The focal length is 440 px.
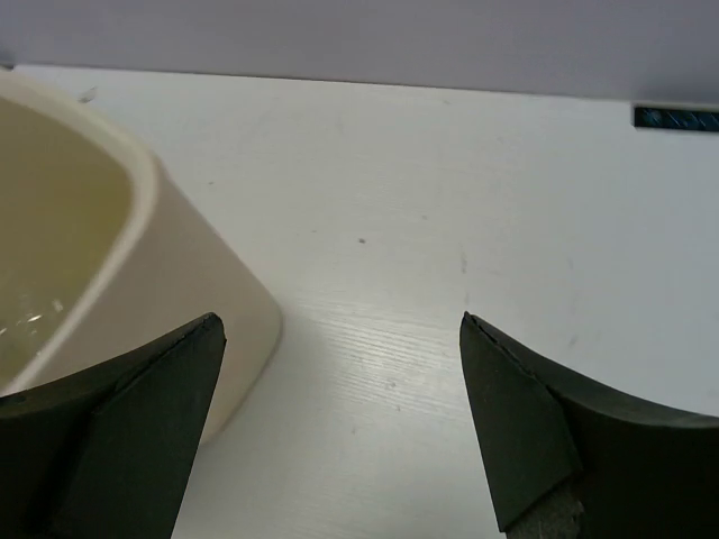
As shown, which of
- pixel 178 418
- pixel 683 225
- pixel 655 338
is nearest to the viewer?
pixel 178 418

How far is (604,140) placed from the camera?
483 millimetres

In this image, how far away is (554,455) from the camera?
0.080 metres

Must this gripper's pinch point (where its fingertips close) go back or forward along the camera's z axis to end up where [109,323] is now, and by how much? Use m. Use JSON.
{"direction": "forward", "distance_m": 0.067}

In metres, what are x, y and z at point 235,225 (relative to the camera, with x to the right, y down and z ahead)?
(-0.145, -0.059, 0.511)

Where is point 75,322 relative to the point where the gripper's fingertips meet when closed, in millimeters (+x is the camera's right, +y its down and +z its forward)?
(-123, 5, 48)

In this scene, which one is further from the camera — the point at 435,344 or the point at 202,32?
the point at 202,32

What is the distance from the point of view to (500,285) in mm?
444

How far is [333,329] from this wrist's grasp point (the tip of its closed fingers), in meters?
0.306

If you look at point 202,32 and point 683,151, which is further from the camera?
point 202,32

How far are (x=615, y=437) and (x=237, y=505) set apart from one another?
1.383 ft

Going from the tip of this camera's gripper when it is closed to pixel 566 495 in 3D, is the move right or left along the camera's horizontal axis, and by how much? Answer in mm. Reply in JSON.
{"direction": "right", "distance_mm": 42}

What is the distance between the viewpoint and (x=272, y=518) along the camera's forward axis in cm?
39.8

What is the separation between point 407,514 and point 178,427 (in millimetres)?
331

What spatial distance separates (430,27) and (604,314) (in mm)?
342

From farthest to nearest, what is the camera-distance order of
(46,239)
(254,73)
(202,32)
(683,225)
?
(254,73) → (202,32) → (683,225) → (46,239)

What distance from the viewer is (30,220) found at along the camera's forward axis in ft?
1.117

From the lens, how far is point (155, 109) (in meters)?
0.591

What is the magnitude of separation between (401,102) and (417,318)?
0.893 feet

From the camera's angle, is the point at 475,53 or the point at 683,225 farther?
the point at 475,53

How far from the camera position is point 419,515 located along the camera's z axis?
15.06 inches

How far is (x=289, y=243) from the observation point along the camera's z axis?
49.3 centimetres

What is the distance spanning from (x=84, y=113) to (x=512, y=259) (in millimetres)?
381

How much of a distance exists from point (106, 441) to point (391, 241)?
0.409 m

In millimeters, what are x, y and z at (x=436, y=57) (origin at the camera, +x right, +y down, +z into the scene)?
(86, -247, 493)

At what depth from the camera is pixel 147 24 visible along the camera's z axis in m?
0.540

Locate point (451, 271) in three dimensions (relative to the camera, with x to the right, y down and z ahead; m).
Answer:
(0.094, -0.005, 0.456)
